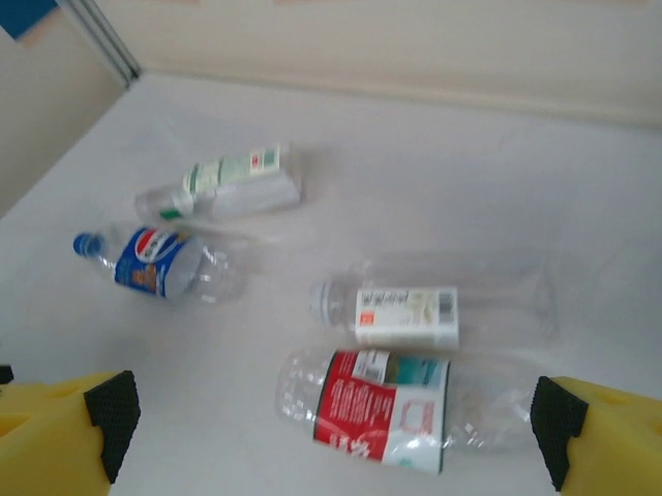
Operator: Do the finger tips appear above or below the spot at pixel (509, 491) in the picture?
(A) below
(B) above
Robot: (B) above
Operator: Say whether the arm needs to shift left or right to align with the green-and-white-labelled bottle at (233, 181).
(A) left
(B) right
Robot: (A) left
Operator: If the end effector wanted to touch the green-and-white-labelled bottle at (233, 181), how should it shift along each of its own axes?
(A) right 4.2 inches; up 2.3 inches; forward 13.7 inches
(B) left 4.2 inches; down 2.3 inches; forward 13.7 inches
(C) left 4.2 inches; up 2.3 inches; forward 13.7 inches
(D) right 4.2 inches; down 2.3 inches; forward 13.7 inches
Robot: (B) left 4.2 inches; down 2.3 inches; forward 13.7 inches
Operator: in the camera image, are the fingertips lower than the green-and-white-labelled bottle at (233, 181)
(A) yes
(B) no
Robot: (A) yes
